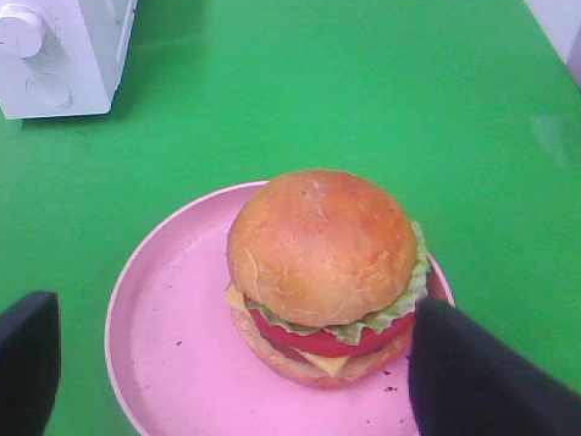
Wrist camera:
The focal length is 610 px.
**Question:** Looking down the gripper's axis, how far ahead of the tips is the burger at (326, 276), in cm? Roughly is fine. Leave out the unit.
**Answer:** 18

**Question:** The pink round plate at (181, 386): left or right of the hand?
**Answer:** left

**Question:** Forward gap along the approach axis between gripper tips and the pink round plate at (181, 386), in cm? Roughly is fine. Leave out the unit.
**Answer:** 21

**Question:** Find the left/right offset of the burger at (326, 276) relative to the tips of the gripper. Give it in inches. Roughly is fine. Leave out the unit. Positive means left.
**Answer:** -2

